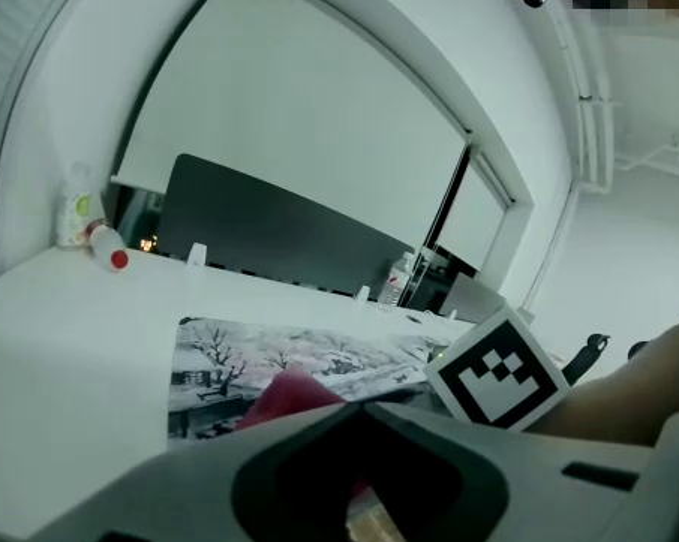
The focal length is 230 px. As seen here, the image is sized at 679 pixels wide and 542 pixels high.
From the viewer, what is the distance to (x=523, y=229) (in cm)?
144.3

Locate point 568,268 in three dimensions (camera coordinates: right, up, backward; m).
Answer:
(2.678, 0.102, -1.920)

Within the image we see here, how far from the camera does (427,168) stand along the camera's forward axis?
0.995m

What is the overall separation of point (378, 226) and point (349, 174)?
0.260 m

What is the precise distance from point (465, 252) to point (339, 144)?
3.820 ft

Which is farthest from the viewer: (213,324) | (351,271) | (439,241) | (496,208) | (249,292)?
(496,208)

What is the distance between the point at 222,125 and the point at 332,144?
36.3 cm

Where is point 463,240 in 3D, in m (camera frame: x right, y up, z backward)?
(0.840, 0.225, -1.412)

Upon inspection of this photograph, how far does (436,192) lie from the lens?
1.076 meters

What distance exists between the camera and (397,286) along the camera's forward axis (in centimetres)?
76.9

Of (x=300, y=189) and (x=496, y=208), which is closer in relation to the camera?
(x=300, y=189)

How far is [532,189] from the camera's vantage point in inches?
52.01

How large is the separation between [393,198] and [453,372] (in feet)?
3.118

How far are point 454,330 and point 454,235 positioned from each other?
0.692 metres

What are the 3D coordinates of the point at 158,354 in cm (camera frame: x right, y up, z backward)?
(-22.7, -9.6, -23.2)

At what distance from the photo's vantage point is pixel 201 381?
0.735ft

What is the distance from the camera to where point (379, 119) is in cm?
80.9

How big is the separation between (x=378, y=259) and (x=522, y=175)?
4.214ft

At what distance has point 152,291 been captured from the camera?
35.6 centimetres

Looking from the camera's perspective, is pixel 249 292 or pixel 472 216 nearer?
pixel 249 292

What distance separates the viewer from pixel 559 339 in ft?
6.007

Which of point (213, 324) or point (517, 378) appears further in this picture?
point (213, 324)

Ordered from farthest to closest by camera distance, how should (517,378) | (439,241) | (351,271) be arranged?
(439,241), (351,271), (517,378)
